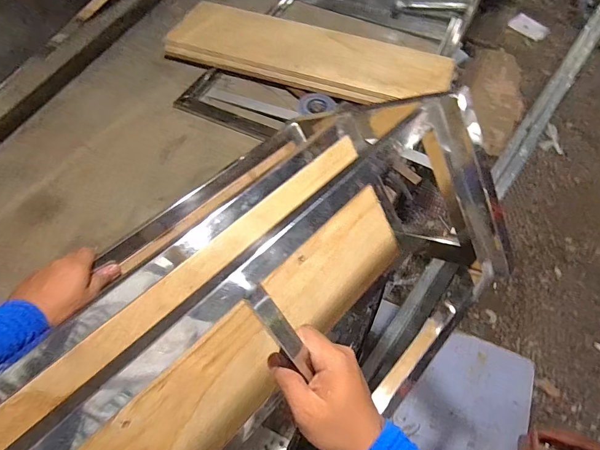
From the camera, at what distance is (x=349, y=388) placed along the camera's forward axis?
355 mm

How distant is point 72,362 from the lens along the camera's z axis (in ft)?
1.32

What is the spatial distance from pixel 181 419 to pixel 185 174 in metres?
0.63

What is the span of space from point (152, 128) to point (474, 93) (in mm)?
2109

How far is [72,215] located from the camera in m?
0.88

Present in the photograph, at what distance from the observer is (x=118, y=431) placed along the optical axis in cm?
43.9

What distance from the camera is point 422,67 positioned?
1.05 metres

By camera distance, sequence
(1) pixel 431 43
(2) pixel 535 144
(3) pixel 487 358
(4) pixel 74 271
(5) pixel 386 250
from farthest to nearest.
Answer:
(2) pixel 535 144 → (3) pixel 487 358 → (1) pixel 431 43 → (5) pixel 386 250 → (4) pixel 74 271

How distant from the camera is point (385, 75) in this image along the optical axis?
3.477 ft

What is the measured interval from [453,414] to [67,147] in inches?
60.31

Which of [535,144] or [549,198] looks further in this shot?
[535,144]

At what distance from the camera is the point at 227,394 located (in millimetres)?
513

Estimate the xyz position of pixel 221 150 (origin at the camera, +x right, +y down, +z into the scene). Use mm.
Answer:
(-210, -204, 1006)

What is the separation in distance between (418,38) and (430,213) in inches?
28.75

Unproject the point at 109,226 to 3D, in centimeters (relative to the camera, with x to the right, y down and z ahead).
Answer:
(-42.7, 0.3, 86.2)

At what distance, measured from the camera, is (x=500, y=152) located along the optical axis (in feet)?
6.30

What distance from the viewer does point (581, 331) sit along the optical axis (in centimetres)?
147.2

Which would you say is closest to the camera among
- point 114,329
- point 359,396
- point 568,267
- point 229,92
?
point 359,396

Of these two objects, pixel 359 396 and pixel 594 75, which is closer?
pixel 359 396

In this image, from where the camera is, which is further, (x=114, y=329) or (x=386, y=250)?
(x=386, y=250)

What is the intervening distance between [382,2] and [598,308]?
5.204 ft

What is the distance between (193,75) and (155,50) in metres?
0.18

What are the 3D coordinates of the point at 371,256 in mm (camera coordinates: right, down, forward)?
(127, 54, 628)
